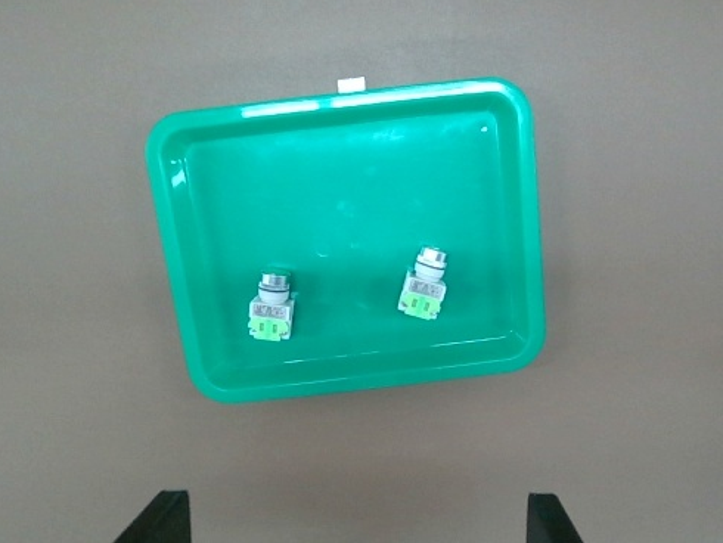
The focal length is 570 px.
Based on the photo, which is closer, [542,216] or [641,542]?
[542,216]

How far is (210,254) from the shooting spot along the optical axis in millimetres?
540

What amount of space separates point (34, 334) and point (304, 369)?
25.9cm

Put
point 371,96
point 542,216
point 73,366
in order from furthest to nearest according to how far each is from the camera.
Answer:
point 73,366
point 542,216
point 371,96

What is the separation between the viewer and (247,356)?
558mm

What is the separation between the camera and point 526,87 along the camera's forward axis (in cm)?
50.5

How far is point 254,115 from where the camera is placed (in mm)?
490

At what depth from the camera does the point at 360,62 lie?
19.90 inches

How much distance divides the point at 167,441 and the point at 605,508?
459 millimetres

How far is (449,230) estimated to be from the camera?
20.89 inches

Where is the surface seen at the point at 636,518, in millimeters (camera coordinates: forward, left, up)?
(582, -294, -264)

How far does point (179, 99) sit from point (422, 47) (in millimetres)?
218

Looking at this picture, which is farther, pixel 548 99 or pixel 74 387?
pixel 74 387

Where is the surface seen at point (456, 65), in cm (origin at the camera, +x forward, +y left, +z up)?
(50.3, -8.4, 18.1)

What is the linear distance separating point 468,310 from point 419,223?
0.316 ft

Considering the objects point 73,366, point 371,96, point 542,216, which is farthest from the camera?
point 73,366

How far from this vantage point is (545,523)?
0.128 metres

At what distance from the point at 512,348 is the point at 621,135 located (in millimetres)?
220

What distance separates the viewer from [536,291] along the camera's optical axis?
0.509 meters

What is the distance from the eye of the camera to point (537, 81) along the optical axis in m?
0.504

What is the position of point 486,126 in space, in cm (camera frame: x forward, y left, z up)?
(51.1, -11.2, 13.0)

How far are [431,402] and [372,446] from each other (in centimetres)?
7.6
